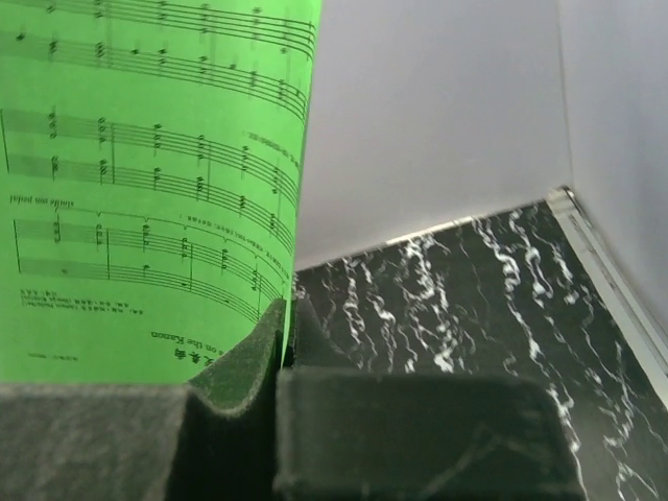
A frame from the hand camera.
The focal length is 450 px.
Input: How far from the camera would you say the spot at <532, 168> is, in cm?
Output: 82.7 centimeters
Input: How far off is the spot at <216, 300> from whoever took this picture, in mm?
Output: 169 millimeters
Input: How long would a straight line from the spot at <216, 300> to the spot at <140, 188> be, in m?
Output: 0.049 meters
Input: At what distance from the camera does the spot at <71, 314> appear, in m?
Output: 0.169 meters
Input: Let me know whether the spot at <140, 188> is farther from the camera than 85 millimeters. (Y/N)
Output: Y
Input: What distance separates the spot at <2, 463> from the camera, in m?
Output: 0.030 meters
